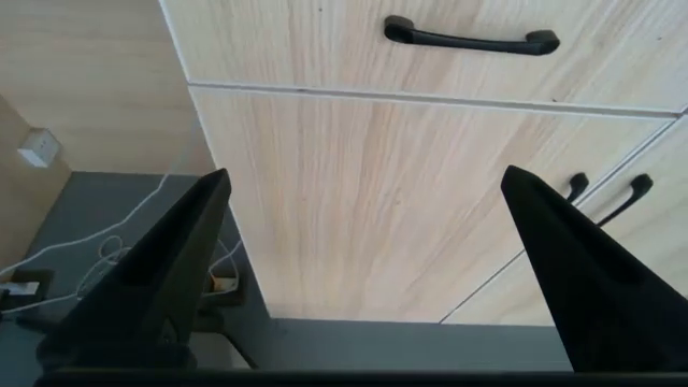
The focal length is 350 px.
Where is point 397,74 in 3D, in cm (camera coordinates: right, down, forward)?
(4.7, -10.4, 30.8)

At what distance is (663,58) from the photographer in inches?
12.90

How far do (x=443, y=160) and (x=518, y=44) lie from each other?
0.167 metres

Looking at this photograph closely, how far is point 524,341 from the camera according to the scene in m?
0.954

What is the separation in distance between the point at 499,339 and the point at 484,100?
33.04 inches

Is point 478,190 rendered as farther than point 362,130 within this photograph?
Yes

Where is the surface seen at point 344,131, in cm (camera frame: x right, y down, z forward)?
(0.1, -6.4, 36.6)

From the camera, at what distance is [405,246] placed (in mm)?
646

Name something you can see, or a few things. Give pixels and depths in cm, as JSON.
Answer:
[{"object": "black handle", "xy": [471, 44], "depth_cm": 27.4}]

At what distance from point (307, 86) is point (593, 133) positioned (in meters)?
0.342

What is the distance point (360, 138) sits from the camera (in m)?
0.376

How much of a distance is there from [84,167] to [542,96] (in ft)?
4.420

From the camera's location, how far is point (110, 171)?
1.195 meters

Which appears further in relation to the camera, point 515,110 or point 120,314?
point 515,110

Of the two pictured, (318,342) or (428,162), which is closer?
(428,162)

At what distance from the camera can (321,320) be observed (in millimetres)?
1025

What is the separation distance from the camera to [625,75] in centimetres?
34.0

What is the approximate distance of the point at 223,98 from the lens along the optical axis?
318 millimetres
